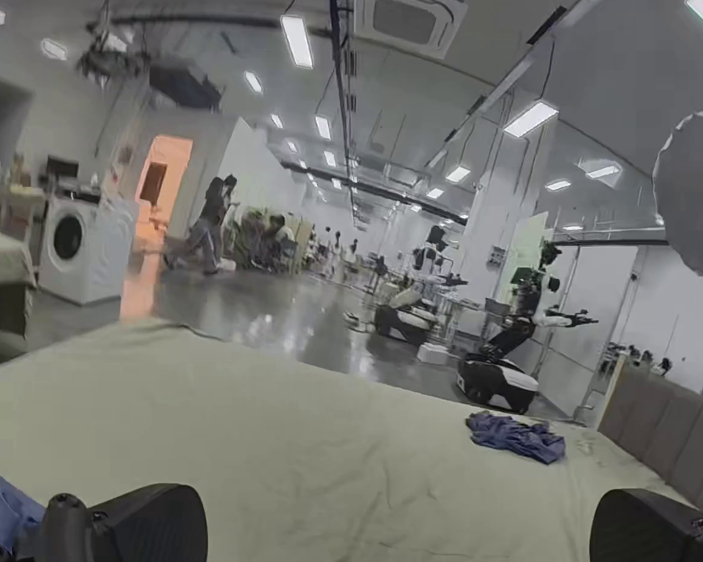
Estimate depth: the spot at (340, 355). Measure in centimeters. Estimated at 308.0 centimeters.
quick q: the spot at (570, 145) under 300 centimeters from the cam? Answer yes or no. No
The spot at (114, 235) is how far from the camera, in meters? Around 2.327 meters.
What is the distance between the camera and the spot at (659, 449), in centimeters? Around 81.2 centimeters.
